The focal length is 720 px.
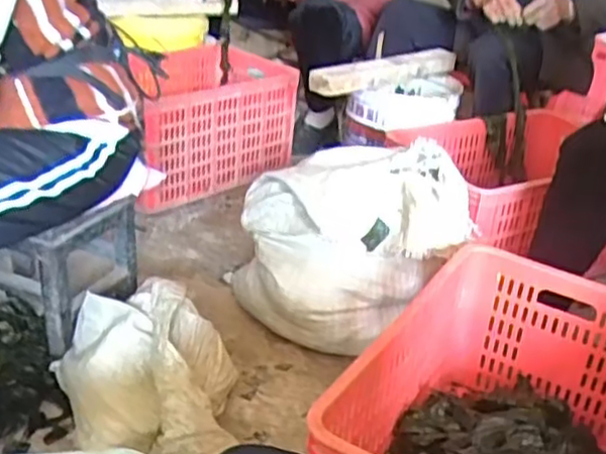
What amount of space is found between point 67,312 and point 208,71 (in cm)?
88.1

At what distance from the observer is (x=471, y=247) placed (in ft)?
3.444

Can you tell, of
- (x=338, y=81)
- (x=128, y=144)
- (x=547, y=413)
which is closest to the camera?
(x=547, y=413)

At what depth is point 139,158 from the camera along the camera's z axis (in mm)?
1102

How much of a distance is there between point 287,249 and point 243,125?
0.584m

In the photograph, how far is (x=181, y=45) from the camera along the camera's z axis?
1883 millimetres

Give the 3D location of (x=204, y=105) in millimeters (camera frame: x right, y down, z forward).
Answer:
(-217, -269, 1606)

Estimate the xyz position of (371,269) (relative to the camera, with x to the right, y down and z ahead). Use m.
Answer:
(0.110, 0.069, 1.149)

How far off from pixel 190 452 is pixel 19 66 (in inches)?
21.03

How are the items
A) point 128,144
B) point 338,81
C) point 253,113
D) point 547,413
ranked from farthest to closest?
1. point 253,113
2. point 338,81
3. point 128,144
4. point 547,413

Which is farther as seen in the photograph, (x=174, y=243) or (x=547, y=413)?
(x=174, y=243)

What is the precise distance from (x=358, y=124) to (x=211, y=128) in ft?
1.095

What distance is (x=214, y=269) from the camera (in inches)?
56.21

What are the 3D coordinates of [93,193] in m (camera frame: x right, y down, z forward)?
(-0.294, -0.047, 1.030)

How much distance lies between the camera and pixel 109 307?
1066 millimetres

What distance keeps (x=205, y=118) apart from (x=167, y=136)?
103mm

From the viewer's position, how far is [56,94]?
0.946m

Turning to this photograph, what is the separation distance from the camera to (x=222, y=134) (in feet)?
5.455

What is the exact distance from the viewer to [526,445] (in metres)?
0.903

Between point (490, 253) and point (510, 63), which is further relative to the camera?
point (510, 63)

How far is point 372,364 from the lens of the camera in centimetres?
81.5

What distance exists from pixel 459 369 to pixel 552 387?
0.149m

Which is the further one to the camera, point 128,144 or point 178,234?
point 178,234
